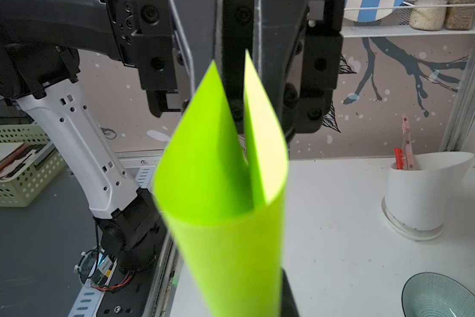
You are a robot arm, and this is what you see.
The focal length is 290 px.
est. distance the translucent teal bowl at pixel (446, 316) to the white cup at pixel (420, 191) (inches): 6.7
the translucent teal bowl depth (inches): 16.6
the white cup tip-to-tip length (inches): 6.4
